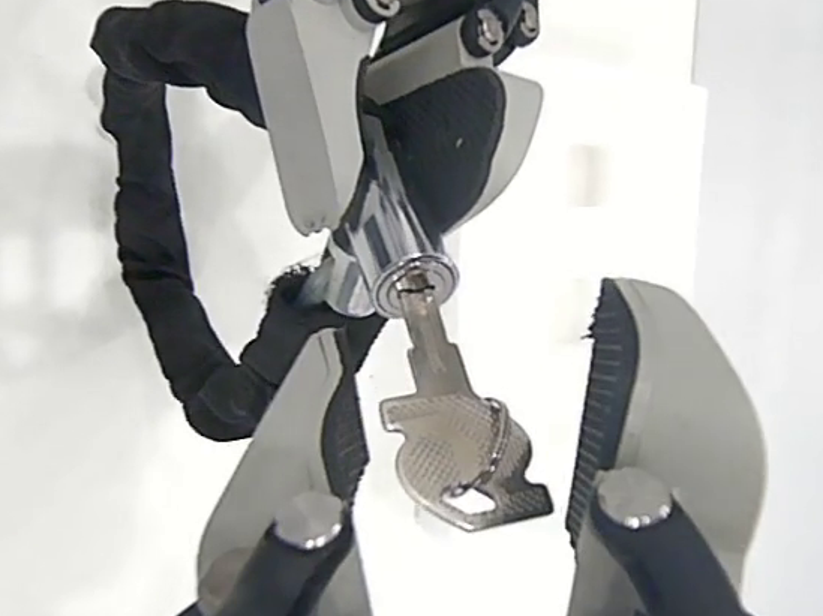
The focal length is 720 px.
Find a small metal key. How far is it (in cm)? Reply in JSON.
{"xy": [460, 457], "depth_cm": 13.0}
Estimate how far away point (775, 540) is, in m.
1.805
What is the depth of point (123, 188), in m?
0.348
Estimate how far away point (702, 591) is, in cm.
7.7
